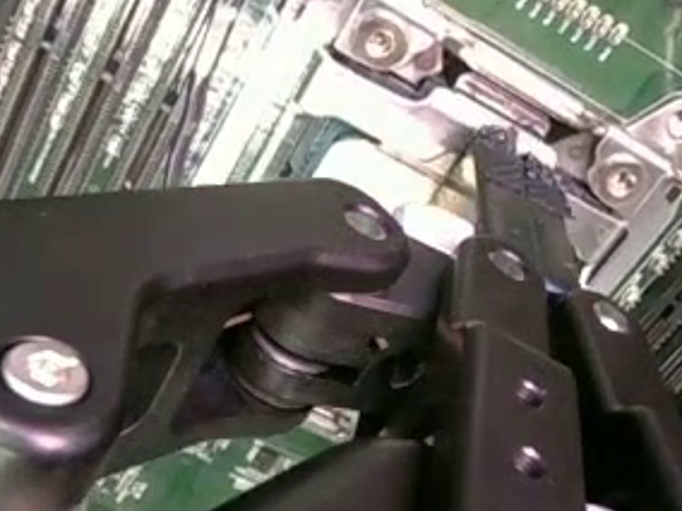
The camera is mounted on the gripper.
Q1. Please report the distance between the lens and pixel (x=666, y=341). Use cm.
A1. Looks like 17.7 cm.

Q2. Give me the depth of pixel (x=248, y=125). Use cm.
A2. It's 16.0 cm away.

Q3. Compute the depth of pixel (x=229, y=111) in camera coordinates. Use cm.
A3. Depth: 15.9 cm.

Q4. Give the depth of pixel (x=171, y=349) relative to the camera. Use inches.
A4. Around 3.8 in.

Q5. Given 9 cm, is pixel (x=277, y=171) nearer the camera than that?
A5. Nope

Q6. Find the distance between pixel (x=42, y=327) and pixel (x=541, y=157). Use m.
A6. Around 0.099 m, point to point.

